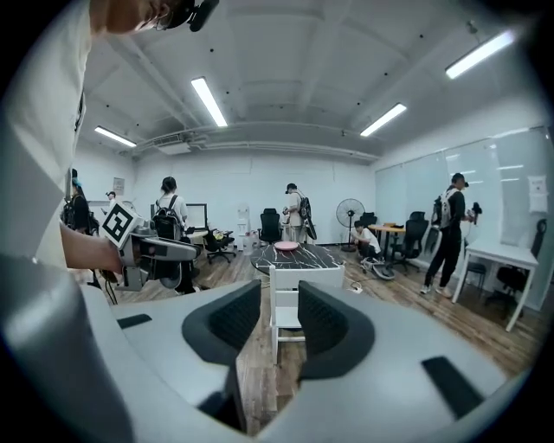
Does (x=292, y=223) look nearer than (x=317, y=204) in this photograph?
Yes

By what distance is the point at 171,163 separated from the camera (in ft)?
10.315

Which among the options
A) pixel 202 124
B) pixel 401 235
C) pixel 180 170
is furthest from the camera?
pixel 180 170

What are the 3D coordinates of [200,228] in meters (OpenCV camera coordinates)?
(-1.336, 0.157, 2.020)

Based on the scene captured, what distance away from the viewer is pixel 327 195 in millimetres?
3516

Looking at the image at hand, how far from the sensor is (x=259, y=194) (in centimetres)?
339.5

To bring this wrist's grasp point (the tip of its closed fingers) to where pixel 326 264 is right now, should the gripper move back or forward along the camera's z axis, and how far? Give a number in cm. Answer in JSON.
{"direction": "forward", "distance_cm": 82.2}

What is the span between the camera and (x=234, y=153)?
327.8cm

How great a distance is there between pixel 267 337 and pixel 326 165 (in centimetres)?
390.9

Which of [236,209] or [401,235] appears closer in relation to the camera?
[401,235]

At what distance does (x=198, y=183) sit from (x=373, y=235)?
450.1cm

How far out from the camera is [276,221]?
3.267m

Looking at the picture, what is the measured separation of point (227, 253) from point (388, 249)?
3.724m

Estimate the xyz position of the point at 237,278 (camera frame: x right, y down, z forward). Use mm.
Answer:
(-678, 952, 1971)

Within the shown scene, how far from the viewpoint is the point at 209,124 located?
2623 mm

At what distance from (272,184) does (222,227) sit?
1.748 meters

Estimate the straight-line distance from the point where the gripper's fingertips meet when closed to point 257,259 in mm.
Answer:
982

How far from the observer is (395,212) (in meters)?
2.671

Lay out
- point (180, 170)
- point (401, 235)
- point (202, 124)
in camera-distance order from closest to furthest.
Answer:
point (401, 235) < point (202, 124) < point (180, 170)

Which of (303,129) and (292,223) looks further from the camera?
(303,129)

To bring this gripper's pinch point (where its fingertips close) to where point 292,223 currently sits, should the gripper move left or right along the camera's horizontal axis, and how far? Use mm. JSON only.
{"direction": "right", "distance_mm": 251}

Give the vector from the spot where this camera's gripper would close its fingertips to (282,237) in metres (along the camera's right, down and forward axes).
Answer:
(0.086, 0.387, 3.082)

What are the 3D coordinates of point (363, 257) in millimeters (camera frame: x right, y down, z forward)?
(1777, 796, 2424)

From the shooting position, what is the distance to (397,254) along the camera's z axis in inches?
90.47

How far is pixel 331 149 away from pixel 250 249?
126.80 inches

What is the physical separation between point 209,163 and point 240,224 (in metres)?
1.926

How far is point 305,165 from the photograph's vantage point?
344.0 centimetres
